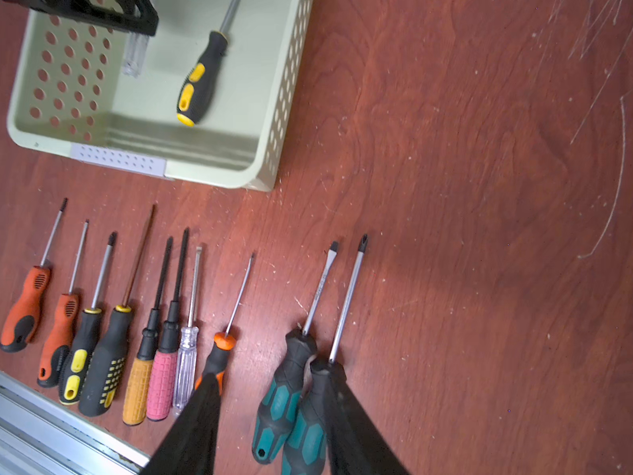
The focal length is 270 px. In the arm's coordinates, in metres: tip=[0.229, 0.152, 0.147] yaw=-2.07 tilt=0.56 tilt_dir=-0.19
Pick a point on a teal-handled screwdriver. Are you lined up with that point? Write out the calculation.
Teal-handled screwdriver: at (304, 456)
Where the gripper would land: (309, 313)
Gap right in the image: about -0.002 m
Gap up in the image: about -0.097 m
Image right, in the arm's axes = (cos(yaw), sin(yaw)) = (cos(-2.07), sin(-2.07)) = (-0.479, -0.878)
Image up, in the arm's axes = (-sin(yaw), cos(yaw)) = (0.878, -0.479)
Move = gap right * image right + gap up * image up = -0.002 * (-0.479, -0.878) + (-0.097) * (0.878, -0.479) = (-0.084, 0.048) m
New position = tip + move = (0.229, 0.152) + (-0.084, 0.048) = (0.145, 0.200) m
Length of the move = sqrt((-0.084)^2 + 0.048^2) = 0.097 m
Lined up (within 0.02 m)? 0.097 >= 0.02, so no
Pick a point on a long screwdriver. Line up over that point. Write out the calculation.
Long screwdriver: at (21, 322)
Where the gripper would land: (309, 313)
Gap right in the image: about -0.295 m
Gap up in the image: about -0.022 m
Image right, in the arm's axes = (cos(yaw), sin(yaw)) = (cos(-2.07), sin(-2.07)) = (-0.479, -0.878)
Image up, in the arm's axes = (-sin(yaw), cos(yaw)) = (0.878, -0.479)
Move = gap right * image right + gap up * image up = -0.295 * (-0.479, -0.878) + (-0.022) * (0.878, -0.479) = (0.122, 0.270) m
New position = tip + move = (0.229, 0.152) + (0.122, 0.270) = (0.351, 0.422) m
Length of the move = sqrt(0.122^2 + 0.270^2) = 0.296 m
Lined up before moving (within 0.02 m)? 0.296 >= 0.02, so no
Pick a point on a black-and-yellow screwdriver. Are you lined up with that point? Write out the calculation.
Black-and-yellow screwdriver: at (195, 98)
Where the gripper would land: (309, 313)
Gap right in the image: about -0.102 m
Gap up in the image: about 0.177 m
Image right, in the arm's axes = (cos(yaw), sin(yaw)) = (cos(-2.07), sin(-2.07)) = (-0.479, -0.878)
Image up, in the arm's axes = (-sin(yaw), cos(yaw)) = (0.878, -0.479)
Move = gap right * image right + gap up * image up = -0.102 * (-0.479, -0.878) + 0.177 * (0.878, -0.479) = (0.204, 0.005) m
New position = tip + move = (0.229, 0.152) + (0.204, 0.005) = (0.433, 0.157) m
Length of the move = sqrt(0.204^2 + 0.005^2) = 0.204 m
Lined up (within 0.02 m)? 0.204 >= 0.02, so no
